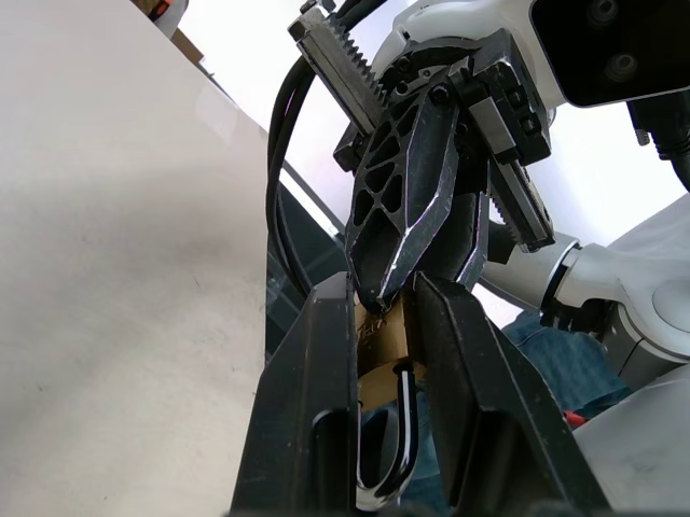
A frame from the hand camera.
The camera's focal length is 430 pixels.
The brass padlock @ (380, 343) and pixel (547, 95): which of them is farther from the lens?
Pixel (547, 95).
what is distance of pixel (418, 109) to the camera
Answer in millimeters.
117 millimeters.
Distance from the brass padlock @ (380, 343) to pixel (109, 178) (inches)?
12.3 inches.
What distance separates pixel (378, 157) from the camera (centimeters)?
11.5 centimeters.
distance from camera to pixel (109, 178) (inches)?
12.7 inches.
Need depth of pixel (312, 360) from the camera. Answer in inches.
2.7 inches.
